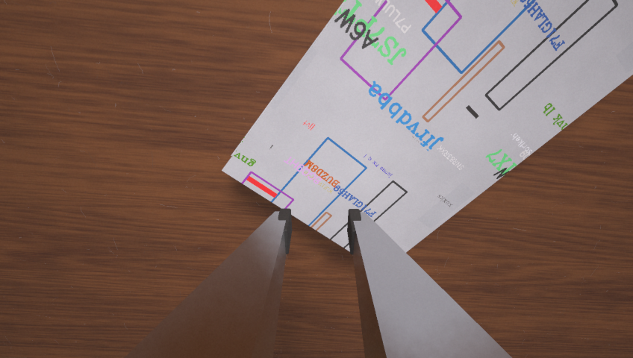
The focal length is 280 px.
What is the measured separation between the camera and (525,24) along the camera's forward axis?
145mm

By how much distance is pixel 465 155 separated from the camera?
18.1cm

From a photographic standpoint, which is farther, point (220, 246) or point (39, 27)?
point (220, 246)

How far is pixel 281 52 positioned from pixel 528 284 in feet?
1.040

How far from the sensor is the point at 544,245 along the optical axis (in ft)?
0.831

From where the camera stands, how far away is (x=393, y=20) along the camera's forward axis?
0.470ft

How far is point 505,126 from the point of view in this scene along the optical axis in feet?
0.564

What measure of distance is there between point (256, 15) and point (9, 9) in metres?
0.141

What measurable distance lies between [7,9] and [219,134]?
0.132 meters

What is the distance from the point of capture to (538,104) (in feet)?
0.543

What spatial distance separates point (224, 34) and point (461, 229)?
23.7 centimetres

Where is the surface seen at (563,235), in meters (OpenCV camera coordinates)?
(0.222, 0.051, 0.248)

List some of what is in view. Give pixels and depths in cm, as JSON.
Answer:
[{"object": "book", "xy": [427, 106], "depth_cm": 16.5}]

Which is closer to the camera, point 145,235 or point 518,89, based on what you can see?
point 518,89

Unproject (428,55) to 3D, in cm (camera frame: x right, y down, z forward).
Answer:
(6.1, -6.8, 15.1)

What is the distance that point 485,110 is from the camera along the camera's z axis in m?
0.166

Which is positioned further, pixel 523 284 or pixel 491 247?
pixel 523 284

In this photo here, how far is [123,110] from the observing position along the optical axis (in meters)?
0.188
